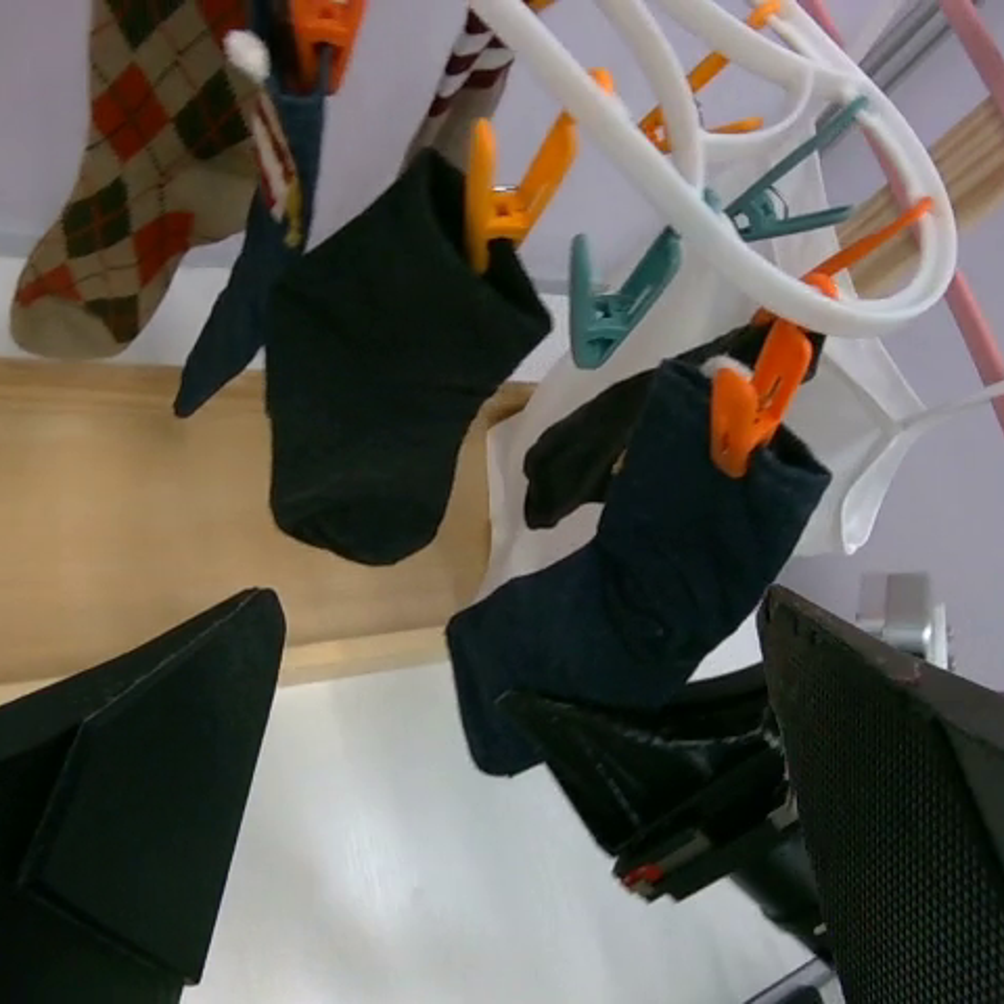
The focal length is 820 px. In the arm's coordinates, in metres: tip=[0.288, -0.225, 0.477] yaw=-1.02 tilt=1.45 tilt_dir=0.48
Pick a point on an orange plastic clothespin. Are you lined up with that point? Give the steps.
Orange plastic clothespin: pixel (498, 210)
Going straight down, the gripper lands at: (146, 884)
Gap right in the picture ≈ 0.010 m
Gap up in the picture ≈ 0.150 m
Picture right, in the arm's axes = (cos(yaw), sin(yaw)) = (cos(-1.02), sin(-1.02)) = (0.523, -0.852)
Picture up, in the arm's axes = (-sin(yaw), cos(yaw)) = (0.852, 0.523)
Move = gap right × picture right + gap up × picture up = 0.010 × (0.523, -0.852) + 0.150 × (0.852, 0.523) = (0.133, 0.070) m
Goal = tip + move = (0.288, -0.225) + (0.133, 0.070) = (0.421, -0.155) m
Distance to move = √(0.133² + 0.070²) = 0.150 m
Lined up (within 0.02 m)? 0.150 ≥ 0.02, so no
